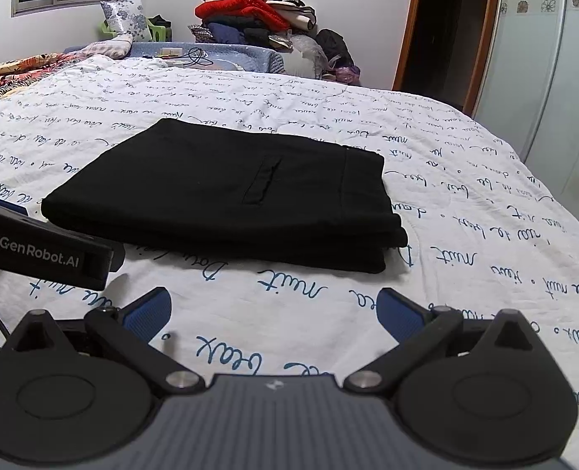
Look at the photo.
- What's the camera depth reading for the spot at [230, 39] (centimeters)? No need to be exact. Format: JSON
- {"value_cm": 183}
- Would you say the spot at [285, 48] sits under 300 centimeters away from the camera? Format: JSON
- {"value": true}
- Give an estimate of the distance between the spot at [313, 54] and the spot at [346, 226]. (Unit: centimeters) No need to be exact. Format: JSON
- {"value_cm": 237}
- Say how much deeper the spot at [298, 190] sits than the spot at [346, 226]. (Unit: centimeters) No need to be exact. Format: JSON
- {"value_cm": 4}
